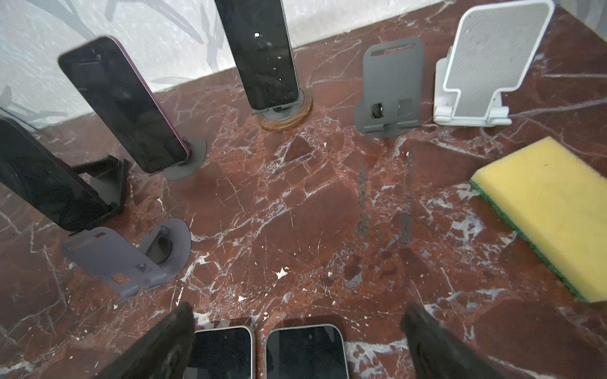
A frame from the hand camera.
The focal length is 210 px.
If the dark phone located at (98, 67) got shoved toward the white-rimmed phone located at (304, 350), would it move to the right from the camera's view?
Yes
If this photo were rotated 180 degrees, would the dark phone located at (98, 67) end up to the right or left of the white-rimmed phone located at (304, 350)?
Right
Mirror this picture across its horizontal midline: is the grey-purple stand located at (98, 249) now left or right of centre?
Left
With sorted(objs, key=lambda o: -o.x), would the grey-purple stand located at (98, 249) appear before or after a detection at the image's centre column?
After
